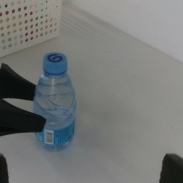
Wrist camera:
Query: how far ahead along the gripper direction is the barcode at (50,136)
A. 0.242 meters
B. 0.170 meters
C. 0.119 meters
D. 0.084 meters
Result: A
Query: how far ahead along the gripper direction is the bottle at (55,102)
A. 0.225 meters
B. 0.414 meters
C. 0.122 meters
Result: A
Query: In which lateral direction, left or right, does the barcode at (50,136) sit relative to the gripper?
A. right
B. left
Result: B
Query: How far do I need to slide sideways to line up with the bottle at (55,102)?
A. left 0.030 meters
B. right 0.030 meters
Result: A
